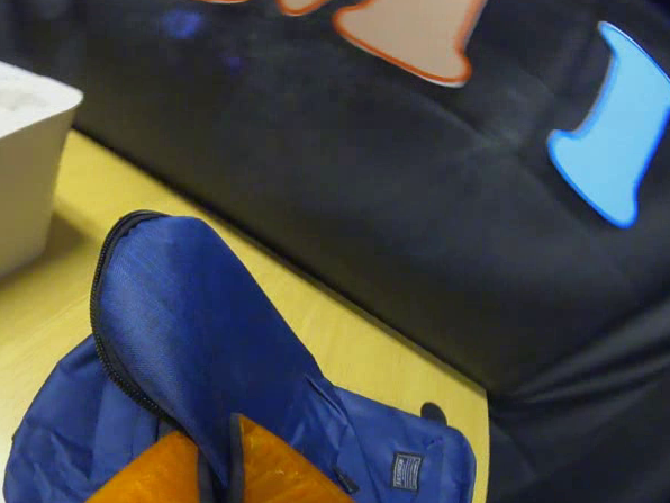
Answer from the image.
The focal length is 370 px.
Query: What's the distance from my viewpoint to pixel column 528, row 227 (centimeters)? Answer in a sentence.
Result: Judging by eye, pixel column 528, row 227 is 39.2 cm from the camera.
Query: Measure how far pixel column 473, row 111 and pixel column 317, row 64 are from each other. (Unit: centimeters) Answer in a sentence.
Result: The real-world distance between pixel column 473, row 111 and pixel column 317, row 64 is approximately 17.6 cm.
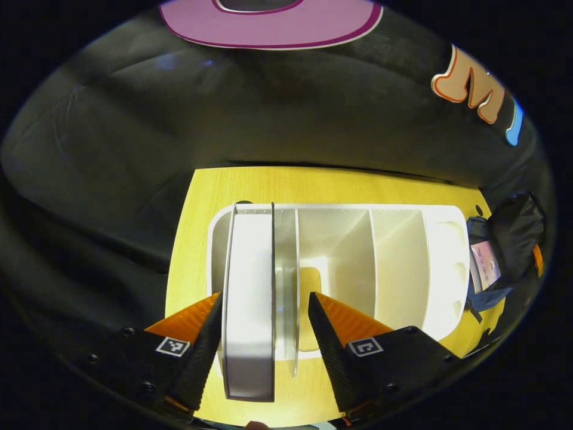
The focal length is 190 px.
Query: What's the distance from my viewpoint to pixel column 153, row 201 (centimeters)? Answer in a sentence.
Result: Judging by eye, pixel column 153, row 201 is 38.5 cm from the camera.
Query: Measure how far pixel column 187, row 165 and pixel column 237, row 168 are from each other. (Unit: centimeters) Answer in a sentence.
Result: The real-world distance between pixel column 187, row 165 and pixel column 237, row 168 is approximately 12.2 cm.
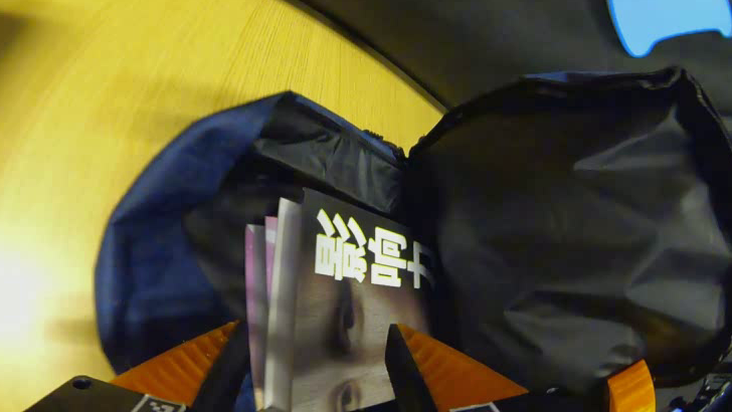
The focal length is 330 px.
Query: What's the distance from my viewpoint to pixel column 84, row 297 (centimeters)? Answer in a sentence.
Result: Judging by eye, pixel column 84, row 297 is 14.1 cm from the camera.
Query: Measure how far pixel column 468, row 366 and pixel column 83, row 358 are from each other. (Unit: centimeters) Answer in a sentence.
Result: The real-world distance between pixel column 468, row 366 and pixel column 83, row 358 is approximately 22.5 cm.
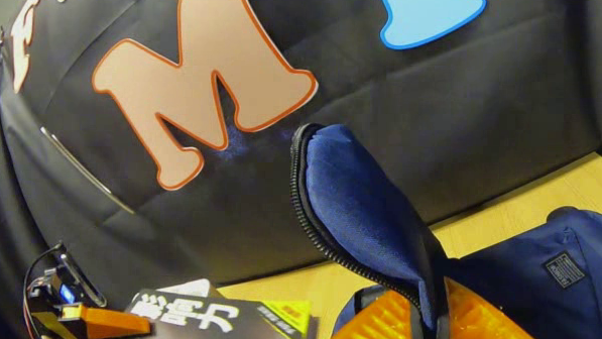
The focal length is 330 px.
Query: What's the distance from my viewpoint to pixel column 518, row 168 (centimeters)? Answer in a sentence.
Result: Judging by eye, pixel column 518, row 168 is 45.4 cm from the camera.
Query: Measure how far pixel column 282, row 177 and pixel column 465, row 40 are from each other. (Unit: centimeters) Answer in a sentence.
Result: The real-world distance between pixel column 282, row 177 and pixel column 465, row 40 is approximately 37.9 cm.
